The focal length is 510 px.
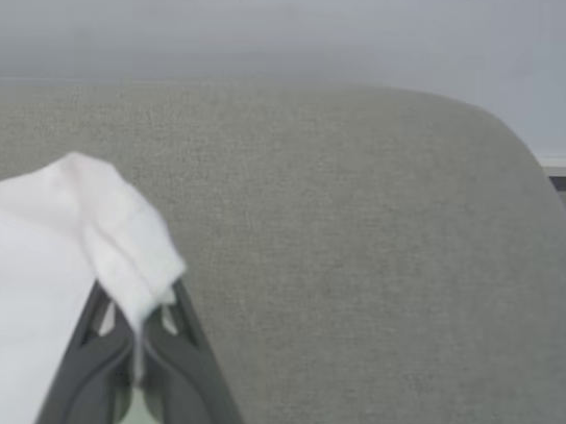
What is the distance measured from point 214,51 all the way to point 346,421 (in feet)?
1.234

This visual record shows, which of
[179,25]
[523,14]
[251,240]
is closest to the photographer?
[251,240]

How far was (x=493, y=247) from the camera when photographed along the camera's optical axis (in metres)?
0.371

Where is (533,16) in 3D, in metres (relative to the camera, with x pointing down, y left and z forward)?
(-0.184, -0.227, 0.566)

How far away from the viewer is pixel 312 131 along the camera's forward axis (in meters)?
0.382

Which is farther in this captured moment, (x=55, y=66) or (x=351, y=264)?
(x=55, y=66)

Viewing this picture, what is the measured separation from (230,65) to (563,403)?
39.2 centimetres

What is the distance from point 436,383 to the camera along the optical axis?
0.297 meters

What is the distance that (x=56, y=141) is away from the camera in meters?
0.310

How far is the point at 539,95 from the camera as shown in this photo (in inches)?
26.37

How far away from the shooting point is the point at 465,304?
0.334m

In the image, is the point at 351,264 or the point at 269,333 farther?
the point at 351,264

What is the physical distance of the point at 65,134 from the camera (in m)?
0.315

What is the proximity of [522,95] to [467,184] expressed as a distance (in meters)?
0.318

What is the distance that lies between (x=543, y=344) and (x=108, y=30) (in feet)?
1.369

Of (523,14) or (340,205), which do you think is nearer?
(340,205)

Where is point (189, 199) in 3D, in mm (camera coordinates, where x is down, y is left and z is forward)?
(-8, 57, 311)

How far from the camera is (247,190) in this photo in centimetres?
32.9

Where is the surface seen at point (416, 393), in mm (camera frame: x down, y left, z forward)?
(95, -67, 290)

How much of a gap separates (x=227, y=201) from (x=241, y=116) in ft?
0.272

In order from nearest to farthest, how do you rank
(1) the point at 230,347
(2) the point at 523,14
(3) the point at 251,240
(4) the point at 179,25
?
1. (1) the point at 230,347
2. (3) the point at 251,240
3. (4) the point at 179,25
4. (2) the point at 523,14

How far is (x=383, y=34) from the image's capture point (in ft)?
1.795

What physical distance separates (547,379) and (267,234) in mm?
174
